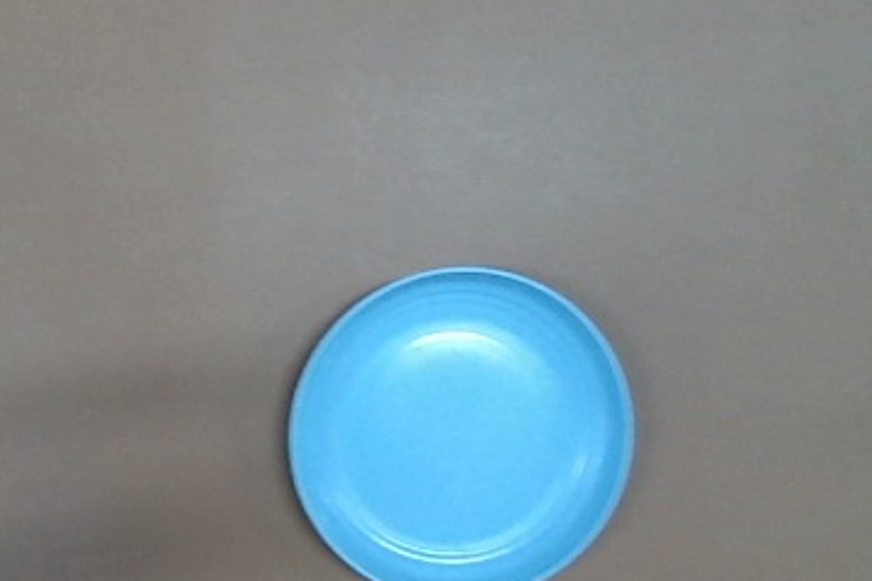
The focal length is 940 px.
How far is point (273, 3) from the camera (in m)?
0.530
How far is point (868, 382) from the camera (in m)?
0.559
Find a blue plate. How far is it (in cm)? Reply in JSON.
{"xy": [465, 409], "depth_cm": 55.9}
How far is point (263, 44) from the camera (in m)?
0.533
